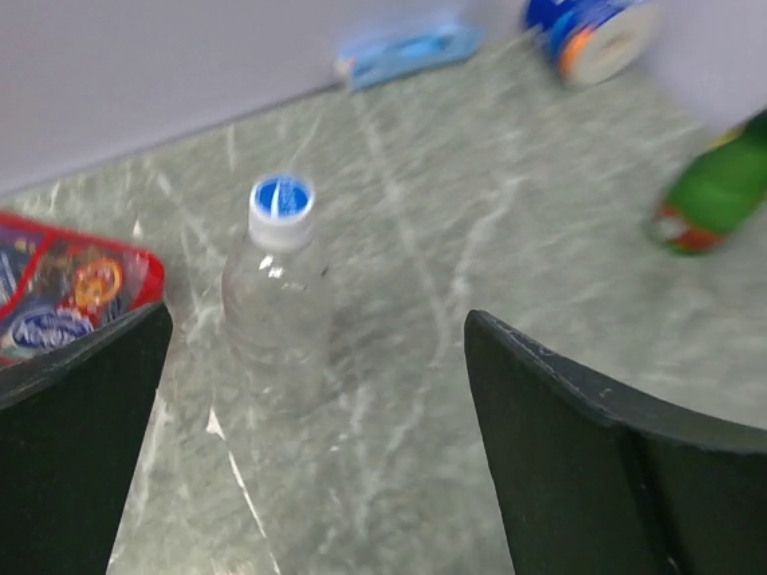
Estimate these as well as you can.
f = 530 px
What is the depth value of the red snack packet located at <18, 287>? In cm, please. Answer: ~38.6 cm
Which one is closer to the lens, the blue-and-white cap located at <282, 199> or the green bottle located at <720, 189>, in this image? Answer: the blue-and-white cap
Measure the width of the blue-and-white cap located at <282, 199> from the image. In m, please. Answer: ~0.028 m
